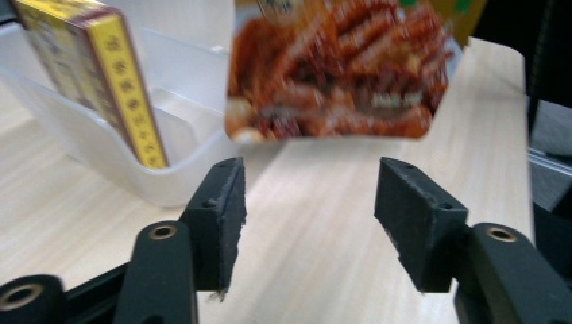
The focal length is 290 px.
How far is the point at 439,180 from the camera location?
9.60 inches

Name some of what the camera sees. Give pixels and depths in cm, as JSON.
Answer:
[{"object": "bag", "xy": [337, 66], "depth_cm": 17.7}, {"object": "box", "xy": [101, 74], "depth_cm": 14.4}]

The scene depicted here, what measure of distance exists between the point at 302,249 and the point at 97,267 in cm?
12.8

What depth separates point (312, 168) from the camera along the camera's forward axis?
0.24 m

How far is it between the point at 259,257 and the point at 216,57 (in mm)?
159

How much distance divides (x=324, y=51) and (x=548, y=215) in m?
0.32

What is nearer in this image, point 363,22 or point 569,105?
point 363,22

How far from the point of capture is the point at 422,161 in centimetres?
25.8

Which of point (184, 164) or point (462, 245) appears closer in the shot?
point (462, 245)

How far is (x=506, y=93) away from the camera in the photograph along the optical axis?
13.46 inches

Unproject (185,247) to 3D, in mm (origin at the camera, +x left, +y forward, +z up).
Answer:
(21, 62, -18)

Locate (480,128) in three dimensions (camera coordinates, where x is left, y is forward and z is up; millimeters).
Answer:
(-199, 294, 33)

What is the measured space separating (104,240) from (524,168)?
0.34 metres

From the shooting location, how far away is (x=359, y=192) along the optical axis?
0.23 metres

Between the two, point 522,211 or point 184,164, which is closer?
point 184,164

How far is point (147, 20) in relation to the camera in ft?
0.89

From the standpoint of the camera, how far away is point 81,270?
0.18 meters

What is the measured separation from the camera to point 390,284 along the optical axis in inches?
7.21
